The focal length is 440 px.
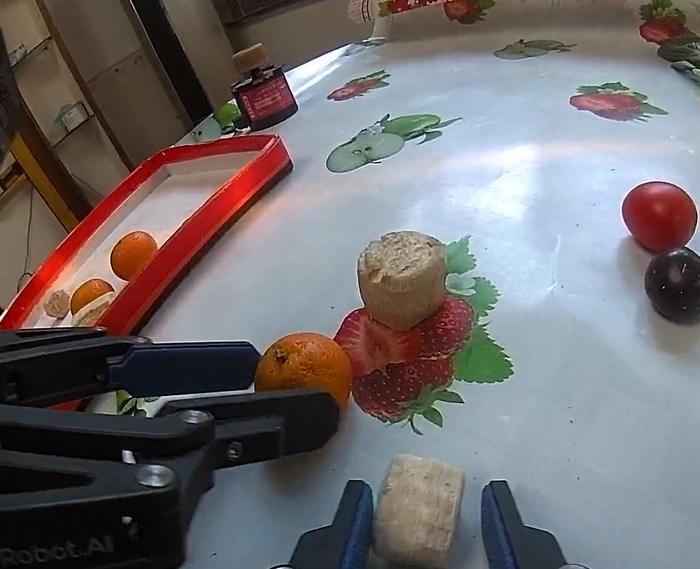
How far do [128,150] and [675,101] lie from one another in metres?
2.198

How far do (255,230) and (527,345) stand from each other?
0.623ft

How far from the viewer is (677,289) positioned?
125mm

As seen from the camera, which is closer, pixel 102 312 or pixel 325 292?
pixel 325 292

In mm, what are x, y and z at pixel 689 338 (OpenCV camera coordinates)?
(121, 14, 125)

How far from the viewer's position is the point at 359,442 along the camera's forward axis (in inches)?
5.70

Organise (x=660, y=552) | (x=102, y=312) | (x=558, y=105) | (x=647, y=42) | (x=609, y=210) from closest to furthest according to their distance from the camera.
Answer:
(x=660, y=552), (x=609, y=210), (x=102, y=312), (x=558, y=105), (x=647, y=42)

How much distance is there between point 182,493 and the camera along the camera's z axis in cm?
6.8

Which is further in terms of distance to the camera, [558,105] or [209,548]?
[558,105]

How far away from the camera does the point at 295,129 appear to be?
411 millimetres

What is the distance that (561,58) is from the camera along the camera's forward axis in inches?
14.84

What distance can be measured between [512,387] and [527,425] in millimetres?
16

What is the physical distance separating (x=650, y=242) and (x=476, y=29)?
0.490 metres

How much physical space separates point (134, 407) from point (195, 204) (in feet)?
0.636

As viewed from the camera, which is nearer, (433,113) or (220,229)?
(220,229)

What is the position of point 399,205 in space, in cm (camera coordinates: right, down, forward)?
(2.6, -4.4, 24.3)

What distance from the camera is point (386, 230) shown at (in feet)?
0.749

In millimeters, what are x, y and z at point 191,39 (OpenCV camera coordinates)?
(-726, -1108, 1655)

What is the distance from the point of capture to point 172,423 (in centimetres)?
8.8

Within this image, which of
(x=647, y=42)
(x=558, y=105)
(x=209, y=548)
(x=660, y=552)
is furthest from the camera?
(x=647, y=42)

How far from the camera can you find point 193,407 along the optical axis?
10.1 cm

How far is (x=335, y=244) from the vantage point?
0.772ft

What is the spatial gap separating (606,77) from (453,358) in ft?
1.074
